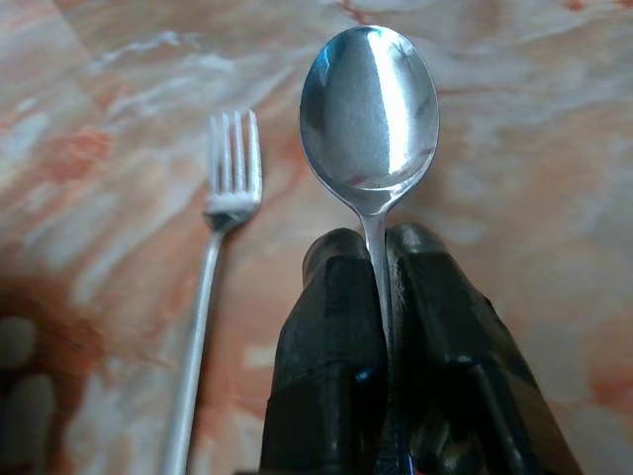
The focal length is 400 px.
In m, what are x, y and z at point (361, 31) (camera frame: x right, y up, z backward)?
(0.013, 0.062, -0.121)

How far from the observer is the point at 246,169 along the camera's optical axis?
7.01 inches

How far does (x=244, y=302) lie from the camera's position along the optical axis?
5.56 inches

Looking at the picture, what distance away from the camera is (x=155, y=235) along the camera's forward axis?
0.169 m

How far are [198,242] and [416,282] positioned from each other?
11.2 cm

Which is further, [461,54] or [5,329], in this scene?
[461,54]

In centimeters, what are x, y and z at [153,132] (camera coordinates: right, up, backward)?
(-8.9, 5.5, -21.4)

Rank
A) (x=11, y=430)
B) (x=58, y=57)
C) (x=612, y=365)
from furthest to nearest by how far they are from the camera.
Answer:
(x=58, y=57), (x=11, y=430), (x=612, y=365)

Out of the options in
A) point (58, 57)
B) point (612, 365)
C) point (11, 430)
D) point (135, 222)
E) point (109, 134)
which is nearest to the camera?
point (612, 365)

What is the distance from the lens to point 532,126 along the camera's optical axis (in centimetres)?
16.2

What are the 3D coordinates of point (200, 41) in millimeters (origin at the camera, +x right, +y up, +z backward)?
(-79, 129, -266)

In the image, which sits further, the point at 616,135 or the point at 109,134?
the point at 109,134

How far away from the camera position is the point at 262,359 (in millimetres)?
128

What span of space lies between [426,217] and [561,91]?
91 mm

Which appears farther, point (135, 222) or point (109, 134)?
point (109, 134)

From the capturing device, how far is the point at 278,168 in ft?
0.582

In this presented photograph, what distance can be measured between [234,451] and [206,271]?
6.3 centimetres

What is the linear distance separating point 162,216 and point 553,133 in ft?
0.544

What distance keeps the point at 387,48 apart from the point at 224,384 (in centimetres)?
11.6

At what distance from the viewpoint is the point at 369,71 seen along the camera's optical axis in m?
0.121

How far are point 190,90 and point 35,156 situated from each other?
95 millimetres

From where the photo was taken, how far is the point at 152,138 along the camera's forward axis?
21.2cm

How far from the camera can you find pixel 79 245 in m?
0.175
